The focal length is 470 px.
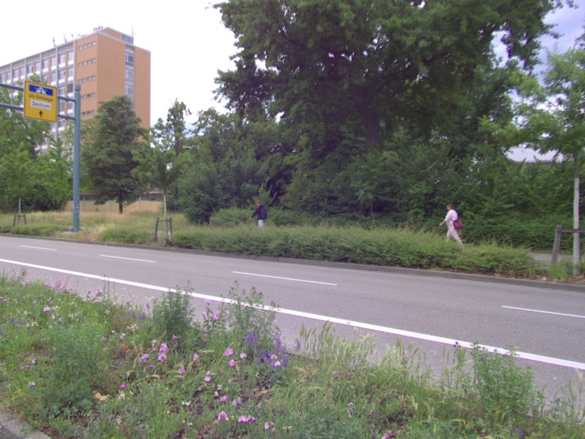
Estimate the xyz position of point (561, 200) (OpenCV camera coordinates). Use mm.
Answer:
(9560, -712, 18154)

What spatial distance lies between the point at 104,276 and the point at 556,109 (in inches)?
407

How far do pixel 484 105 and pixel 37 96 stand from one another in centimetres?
3148

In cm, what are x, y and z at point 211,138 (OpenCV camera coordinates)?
(-579, -557, 3247)

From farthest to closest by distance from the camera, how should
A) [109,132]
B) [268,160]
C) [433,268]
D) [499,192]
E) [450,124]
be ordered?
1. [109,132]
2. [268,160]
3. [450,124]
4. [499,192]
5. [433,268]

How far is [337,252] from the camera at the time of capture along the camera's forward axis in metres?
13.5

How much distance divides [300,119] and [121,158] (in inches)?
912

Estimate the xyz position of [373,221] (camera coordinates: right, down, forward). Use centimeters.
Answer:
(337, 5, 2035)

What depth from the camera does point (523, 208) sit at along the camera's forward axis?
18.1 m

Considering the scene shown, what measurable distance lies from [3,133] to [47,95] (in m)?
31.8

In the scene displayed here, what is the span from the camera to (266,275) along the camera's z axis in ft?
36.9

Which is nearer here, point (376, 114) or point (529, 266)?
point (529, 266)

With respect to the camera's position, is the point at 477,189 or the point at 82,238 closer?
the point at 477,189

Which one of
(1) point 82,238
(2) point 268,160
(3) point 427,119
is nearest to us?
(1) point 82,238

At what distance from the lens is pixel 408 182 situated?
62.3 ft

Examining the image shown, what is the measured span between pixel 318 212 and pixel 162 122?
26.0 meters

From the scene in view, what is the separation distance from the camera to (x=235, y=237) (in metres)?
15.8

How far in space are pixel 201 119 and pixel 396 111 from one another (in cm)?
2055

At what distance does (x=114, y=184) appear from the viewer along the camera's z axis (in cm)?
3816

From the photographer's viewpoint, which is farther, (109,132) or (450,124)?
(109,132)

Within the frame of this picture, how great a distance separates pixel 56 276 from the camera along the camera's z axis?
9878 millimetres

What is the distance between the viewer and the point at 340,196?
67.8 feet

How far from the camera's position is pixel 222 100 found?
2507 cm
